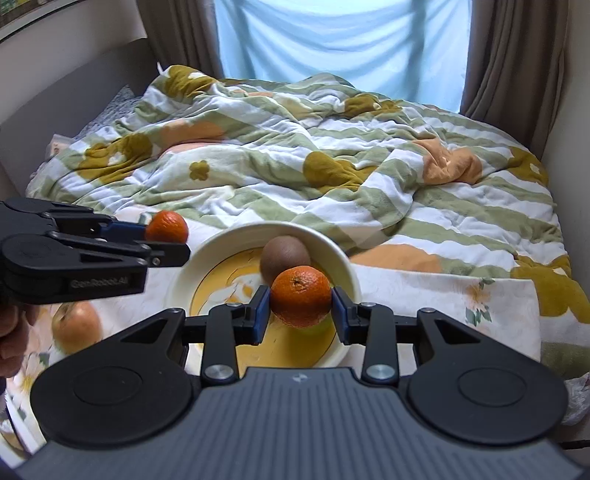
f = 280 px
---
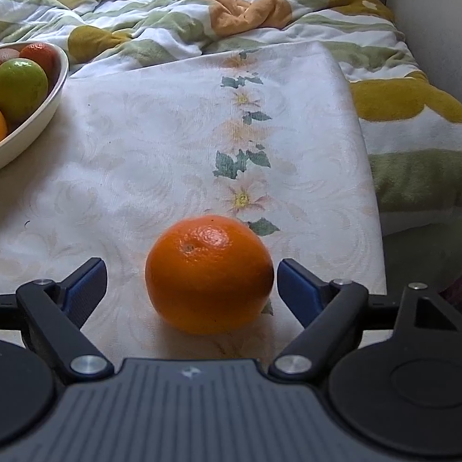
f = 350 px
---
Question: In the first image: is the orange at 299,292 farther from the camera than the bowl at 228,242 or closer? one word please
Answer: Closer

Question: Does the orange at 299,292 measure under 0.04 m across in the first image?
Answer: Yes

